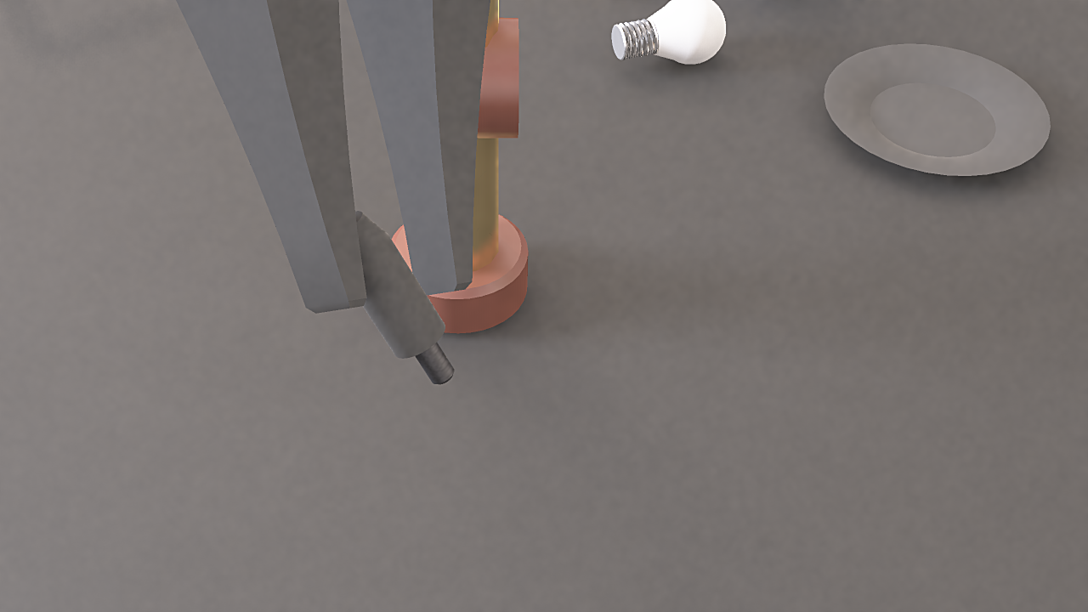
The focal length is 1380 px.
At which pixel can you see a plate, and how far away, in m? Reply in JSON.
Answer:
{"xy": [937, 110], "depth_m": 0.955}

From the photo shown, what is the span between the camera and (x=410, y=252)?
0.30 metres

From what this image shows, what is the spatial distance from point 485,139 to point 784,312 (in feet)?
0.70

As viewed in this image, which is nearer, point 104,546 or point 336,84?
point 336,84

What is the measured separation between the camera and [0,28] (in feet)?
3.31

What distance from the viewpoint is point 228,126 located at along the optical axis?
0.93 metres

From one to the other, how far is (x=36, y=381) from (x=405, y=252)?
0.706ft

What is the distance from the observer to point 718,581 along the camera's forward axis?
67.6cm

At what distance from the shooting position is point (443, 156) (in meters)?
0.29

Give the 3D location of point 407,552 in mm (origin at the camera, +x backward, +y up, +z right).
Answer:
(-683, -122, -68)

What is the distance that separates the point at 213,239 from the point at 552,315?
217 millimetres

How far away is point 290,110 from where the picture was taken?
256 millimetres

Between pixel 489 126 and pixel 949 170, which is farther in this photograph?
pixel 949 170

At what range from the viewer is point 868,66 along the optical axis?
3.206 feet

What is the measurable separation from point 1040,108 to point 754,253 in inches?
9.88

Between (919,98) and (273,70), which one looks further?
(919,98)

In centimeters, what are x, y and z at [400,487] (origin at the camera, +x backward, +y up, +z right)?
(-71.3, -9.4, -7.4)

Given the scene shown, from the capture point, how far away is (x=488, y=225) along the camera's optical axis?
76.5 cm
